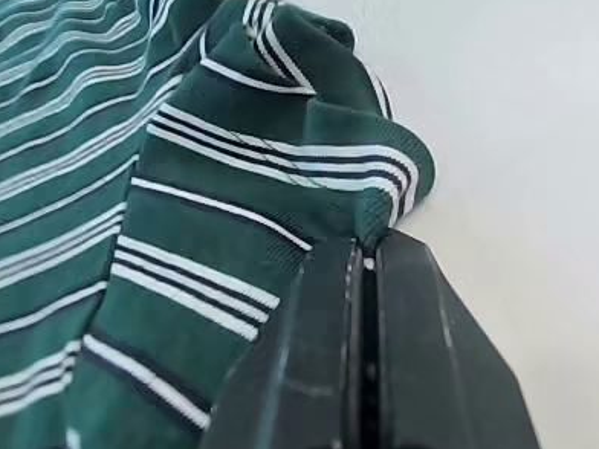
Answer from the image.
Prompt: Check whether the distance from the camera to point (95, 191) is below 7.1 centimeters. Reply YES or NO.
Response: NO.

Prompt: Is point (193, 57) more distant from the camera than 29 centimeters? Reply YES or NO.
Response: NO.

Prompt: How much more remote from the camera is point (52, 208) than point (425, 188) (centimetres)? Number only.
Response: 6.3

Prompt: the depth at point (173, 272) (centimetres)? Number only.
Response: 11.2

Prompt: I want to know how far point (170, 254) is from the camera. (Unit: centimetres) Number only.
Response: 11.5

Prompt: What's the range from the camera to point (442, 203) (centimetres)? Number only.
Response: 9.8

Prompt: I'm wondering how far point (95, 191) is from point (170, 254). (Unit: centimetres) Number only.
Response: 5.5

